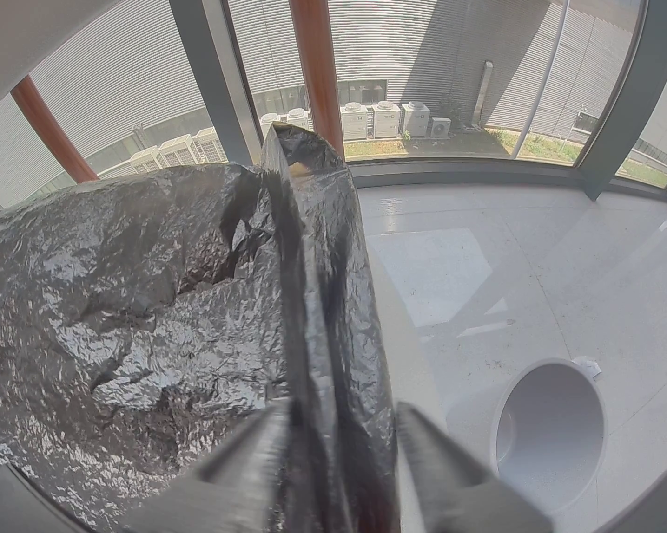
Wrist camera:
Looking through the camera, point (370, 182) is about 807 millimetres away.
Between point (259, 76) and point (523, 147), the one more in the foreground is point (259, 76).
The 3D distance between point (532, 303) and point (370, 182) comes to 640 millimetres.
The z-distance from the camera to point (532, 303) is 578 millimetres.
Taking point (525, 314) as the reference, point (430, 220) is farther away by 202 millimetres.
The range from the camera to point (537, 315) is 556 millimetres.
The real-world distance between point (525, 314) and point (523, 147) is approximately 689 millimetres.
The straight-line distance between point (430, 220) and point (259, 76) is 665 millimetres.
